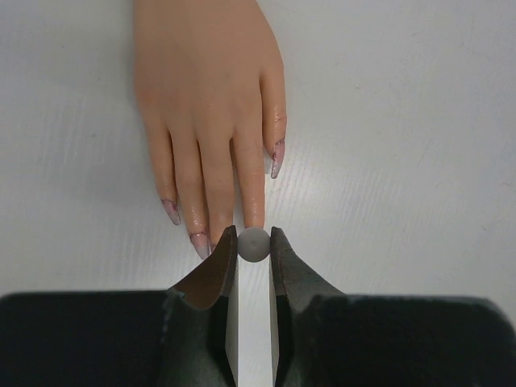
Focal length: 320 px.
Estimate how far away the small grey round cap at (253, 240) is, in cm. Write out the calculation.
Real span ~ 1.5 cm
Edge pixels: (253, 227), (253, 262)
Span in pixels = 262 - 227 = 35 px
Depth = focal length * real span / span in pixels = 320 * 1.5 / 35 = 13.7 cm
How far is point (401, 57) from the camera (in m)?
0.224
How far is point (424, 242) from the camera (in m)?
0.260
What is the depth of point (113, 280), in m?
0.203
